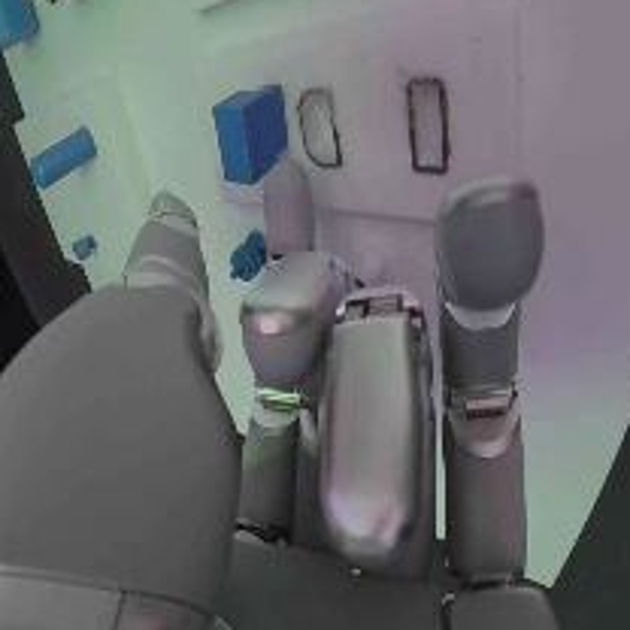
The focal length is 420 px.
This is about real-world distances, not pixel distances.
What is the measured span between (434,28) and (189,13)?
0.10m

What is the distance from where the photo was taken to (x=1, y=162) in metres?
0.34

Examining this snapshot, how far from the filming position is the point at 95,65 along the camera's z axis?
184 mm

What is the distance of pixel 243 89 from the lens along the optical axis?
143 mm

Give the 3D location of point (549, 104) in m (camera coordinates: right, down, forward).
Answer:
(0.066, -0.044, 0.100)

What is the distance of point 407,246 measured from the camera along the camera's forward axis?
15.0 cm

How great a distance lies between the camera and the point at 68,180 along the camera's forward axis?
240 millimetres

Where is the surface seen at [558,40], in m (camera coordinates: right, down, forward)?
(0.066, -0.054, 0.091)

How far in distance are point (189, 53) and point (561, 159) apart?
0.458 ft

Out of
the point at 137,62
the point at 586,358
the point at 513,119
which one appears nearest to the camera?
the point at 513,119

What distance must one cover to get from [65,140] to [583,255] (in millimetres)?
235

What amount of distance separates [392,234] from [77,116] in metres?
0.18

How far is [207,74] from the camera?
0.15 metres

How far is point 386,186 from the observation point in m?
0.13

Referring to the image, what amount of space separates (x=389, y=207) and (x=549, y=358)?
0.07m

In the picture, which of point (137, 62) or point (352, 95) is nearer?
point (352, 95)

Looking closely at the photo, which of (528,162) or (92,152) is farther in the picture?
(92,152)

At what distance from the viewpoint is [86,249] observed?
0.852 feet

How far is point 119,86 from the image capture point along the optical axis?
18.2cm

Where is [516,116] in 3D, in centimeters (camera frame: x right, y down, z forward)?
(5.7, -4.2, 10.4)

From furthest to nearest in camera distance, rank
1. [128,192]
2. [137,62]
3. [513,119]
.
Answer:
1. [128,192]
2. [137,62]
3. [513,119]

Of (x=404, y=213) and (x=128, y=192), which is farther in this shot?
(x=128, y=192)

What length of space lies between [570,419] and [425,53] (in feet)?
0.39
